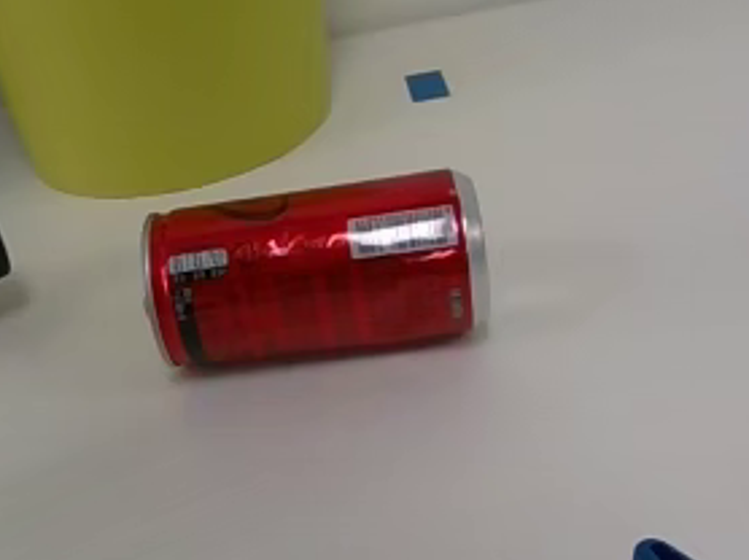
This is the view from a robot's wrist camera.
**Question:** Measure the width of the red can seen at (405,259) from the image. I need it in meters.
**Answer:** That'd be about 0.052 meters.

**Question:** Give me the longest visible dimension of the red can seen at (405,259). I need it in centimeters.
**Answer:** I'd put the red can seen at (405,259) at 10.4 centimeters.

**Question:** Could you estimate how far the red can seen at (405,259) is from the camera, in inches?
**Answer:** Somewhere near 12.6 inches.

